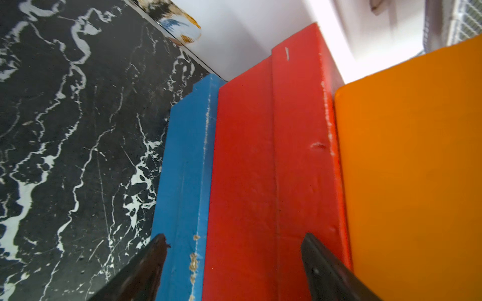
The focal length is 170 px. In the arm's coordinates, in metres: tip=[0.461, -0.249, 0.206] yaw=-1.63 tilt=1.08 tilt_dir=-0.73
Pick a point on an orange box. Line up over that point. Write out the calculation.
Orange box: pixel (409, 112)
Where the gripper would land: (123, 219)
Offset right in the image ≈ 0.028 m
Offset up in the image ≈ 0.058 m
Image right, in the arm's axes = (cos(yaw), sin(yaw)) = (cos(-1.63), sin(-1.63)) = (-0.059, -0.998)
Image up, in the arm's axes = (-sin(yaw), cos(yaw)) = (0.998, -0.059)
Move = offset right * image right + offset up * image up = 0.028 * (-0.059, -0.998) + 0.058 * (0.998, -0.059) = (0.056, -0.031) m
Goal = tip + move = (0.461, -0.249) + (0.056, -0.031) = (0.517, -0.280) m
Length of the move = sqrt(0.056^2 + (-0.031)^2) = 0.064 m
Lined up already (within 0.02 m)? 0.064 >= 0.02, so no
